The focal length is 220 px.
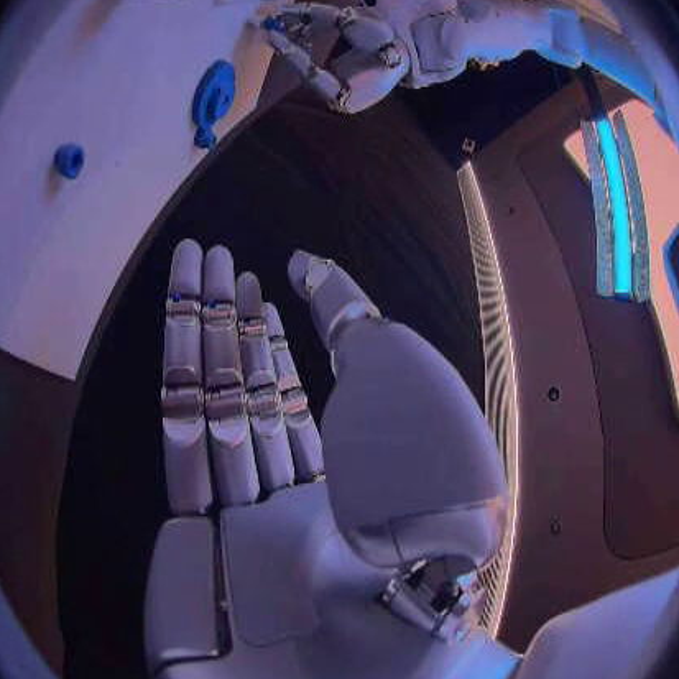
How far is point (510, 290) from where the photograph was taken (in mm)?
1582

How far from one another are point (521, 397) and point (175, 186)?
191.3cm

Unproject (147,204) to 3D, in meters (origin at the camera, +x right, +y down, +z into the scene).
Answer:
(-0.179, -0.104, 0.146)

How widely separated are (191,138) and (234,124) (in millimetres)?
118

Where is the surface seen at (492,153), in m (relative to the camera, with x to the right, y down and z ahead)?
(1.893, -1.853, 2.010)

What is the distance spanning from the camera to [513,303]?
1525mm

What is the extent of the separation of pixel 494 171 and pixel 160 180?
3.071 meters

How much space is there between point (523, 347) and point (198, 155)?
197.1 centimetres

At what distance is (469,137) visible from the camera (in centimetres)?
215.1

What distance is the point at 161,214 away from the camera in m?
0.180

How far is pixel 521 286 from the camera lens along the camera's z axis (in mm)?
1482

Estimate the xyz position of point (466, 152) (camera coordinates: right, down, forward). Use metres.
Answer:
(1.699, -2.021, 2.305)

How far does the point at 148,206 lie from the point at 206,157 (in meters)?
0.113

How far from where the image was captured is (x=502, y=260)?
1.724 meters

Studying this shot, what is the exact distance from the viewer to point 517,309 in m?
1.482

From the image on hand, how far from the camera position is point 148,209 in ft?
0.500

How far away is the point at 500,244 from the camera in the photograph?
177.9cm
